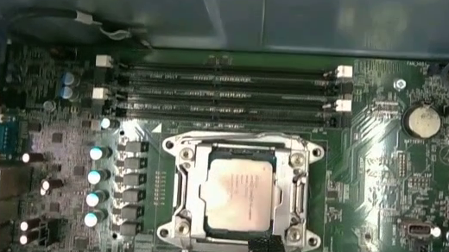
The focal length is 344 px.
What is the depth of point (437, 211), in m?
0.215
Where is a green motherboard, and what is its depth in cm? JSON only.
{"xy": [386, 176], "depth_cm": 21.7}
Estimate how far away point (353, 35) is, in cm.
18.7
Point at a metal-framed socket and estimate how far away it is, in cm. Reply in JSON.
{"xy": [177, 193], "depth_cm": 21.3}
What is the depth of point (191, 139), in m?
0.216
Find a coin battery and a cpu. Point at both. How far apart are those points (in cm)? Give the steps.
Coin battery: at (421, 121), depth ≈ 21.3 cm
Cpu: at (241, 193), depth ≈ 21.0 cm
Difference in the image plane ≈ 12.0 cm
Depth difference = 21.3 - 21.0 = 0.3 cm
Distance = √(difference in the image plane² + depth difference²) = √(12.0² + 0.3²) = 12.0 cm
